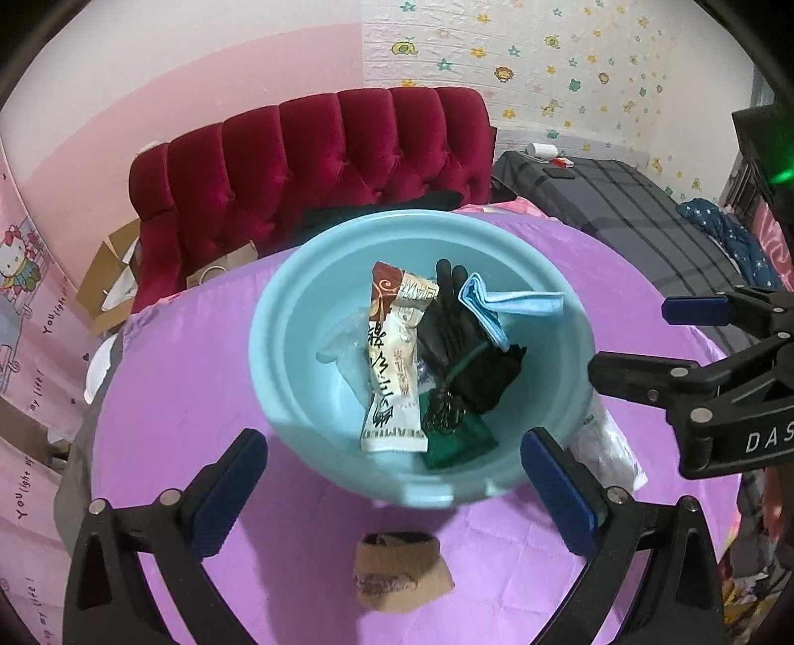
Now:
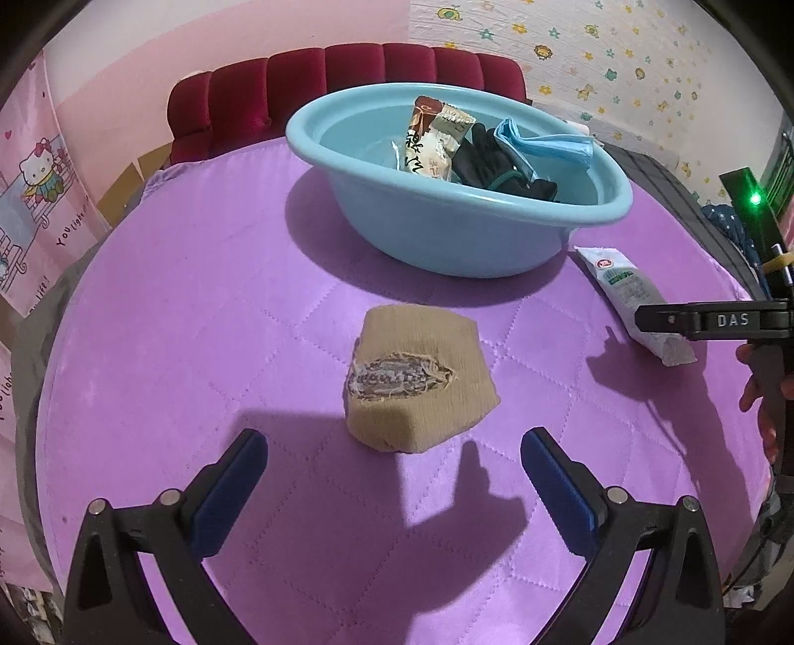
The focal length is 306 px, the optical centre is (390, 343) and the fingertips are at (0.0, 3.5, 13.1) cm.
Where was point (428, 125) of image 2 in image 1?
[389, 306]
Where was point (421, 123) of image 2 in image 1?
[381, 308]
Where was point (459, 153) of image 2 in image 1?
[425, 320]
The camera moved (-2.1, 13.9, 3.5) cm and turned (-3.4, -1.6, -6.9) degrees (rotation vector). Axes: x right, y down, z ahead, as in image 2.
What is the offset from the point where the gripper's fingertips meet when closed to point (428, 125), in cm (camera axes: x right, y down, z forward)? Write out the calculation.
In image 1: (389, 306)
Lens distortion: too large to triangulate
Depth by eye: about 20.8 cm
Right of the camera: about 3.2 cm
Down from the camera: about -18.3 cm
From the fingertips = (right, down, depth) - fingertips = (3.2, -18.3, 20.8) - (0.0, 3.5, 13.1) = (3.2, -21.8, 7.7) cm
Between the fingers? no
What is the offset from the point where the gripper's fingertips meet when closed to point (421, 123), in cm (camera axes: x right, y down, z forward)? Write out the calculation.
In image 1: (381, 308)
Lens distortion: too large to triangulate
Depth by eye: about 20.5 cm
Right of the camera: about 2.5 cm
Down from the camera: about -18.2 cm
From the fingertips = (right, down, depth) - fingertips = (2.5, -18.2, 20.5) - (0.0, 3.5, 13.1) = (2.5, -21.7, 7.4) cm
Between the fingers? no
